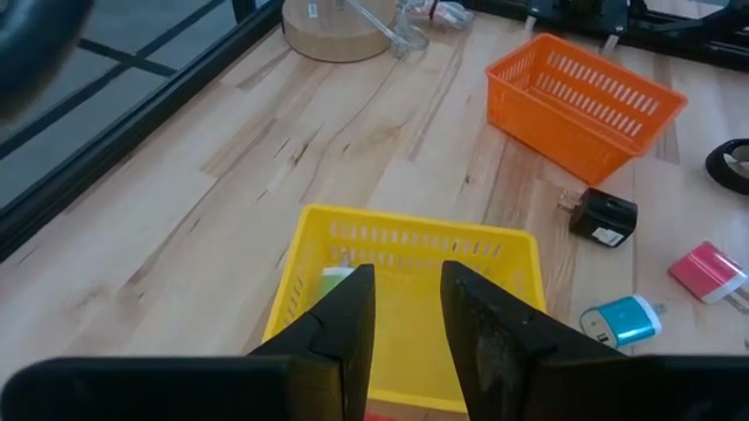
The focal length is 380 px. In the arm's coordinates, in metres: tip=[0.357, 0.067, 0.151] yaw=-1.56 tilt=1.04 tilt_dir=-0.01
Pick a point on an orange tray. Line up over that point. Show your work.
Orange tray: at (581, 109)
Spot straight below the gripper: (392, 383)
Offset right in the image ≈ 0.215 m
Offset up in the image ≈ 0.292 m
Image right, in the arm's axes = (cos(yaw), sin(yaw)) = (cos(-1.56), sin(-1.56)) = (0.011, -1.000)
Image up, in the arm's axes = (-sin(yaw), cos(yaw)) = (1.000, 0.011)
Move = offset right × image right + offset up × image up = 0.215 × (0.011, -1.000) + 0.292 × (1.000, 0.011) = (0.294, -0.212) m
New position = tip + move = (0.357, 0.067) + (0.294, -0.212) = (0.651, -0.145) m
Distance to move = √(0.294² + (-0.212)²) = 0.362 m
Lined up already (within 0.02 m)? 0.362 ≥ 0.02, so no
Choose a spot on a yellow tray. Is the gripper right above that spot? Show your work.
Yellow tray: at (404, 243)
Spot straight below the gripper: (392, 383)
Offset right in the image ≈ 0.012 m
Offset up in the image ≈ 0.098 m
Image right, in the arm's axes = (cos(yaw), sin(yaw)) = (cos(-1.56), sin(-1.56)) = (0.011, -1.000)
Image up, in the arm's axes = (-sin(yaw), cos(yaw)) = (1.000, 0.011)
Move = offset right × image right + offset up × image up = 0.012 × (0.011, -1.000) + 0.098 × (1.000, 0.011) = (0.098, -0.011) m
New position = tip + move = (0.357, 0.067) + (0.098, -0.011) = (0.455, 0.056) m
Distance to move = √(0.098² + (-0.011)²) = 0.099 m
Lined up (within 0.02 m)? 0.099 ≥ 0.02, so no
